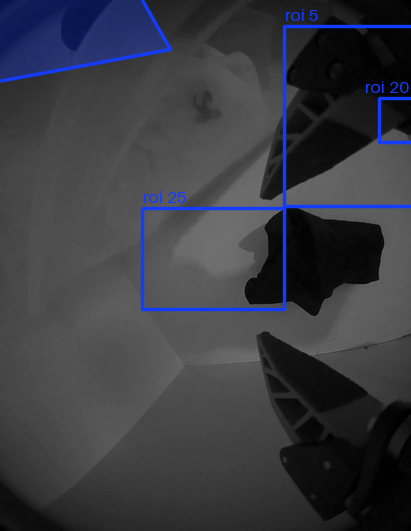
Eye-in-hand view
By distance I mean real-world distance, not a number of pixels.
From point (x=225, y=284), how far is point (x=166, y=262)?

12.1 centimeters

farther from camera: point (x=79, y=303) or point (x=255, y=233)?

point (x=79, y=303)

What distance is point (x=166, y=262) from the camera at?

37.1 centimeters

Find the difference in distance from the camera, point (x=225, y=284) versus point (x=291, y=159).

24.7 centimeters

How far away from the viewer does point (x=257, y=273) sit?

28.5 centimeters

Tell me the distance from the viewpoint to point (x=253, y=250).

27.4 centimeters

